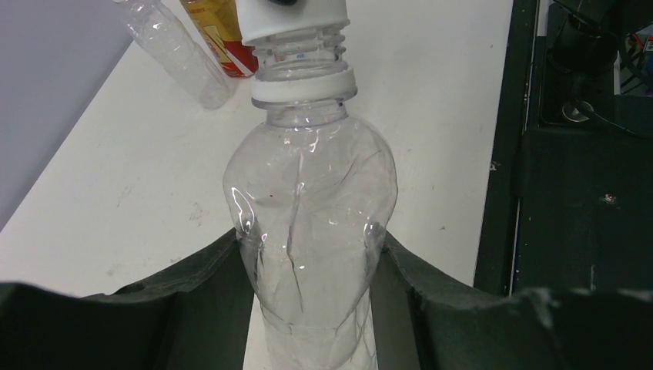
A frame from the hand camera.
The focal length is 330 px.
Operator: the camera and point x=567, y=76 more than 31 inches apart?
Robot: no
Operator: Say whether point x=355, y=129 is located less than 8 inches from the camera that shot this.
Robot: yes
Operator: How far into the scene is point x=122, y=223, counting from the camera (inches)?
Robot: 18.9 inches
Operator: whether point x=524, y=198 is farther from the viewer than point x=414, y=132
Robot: no
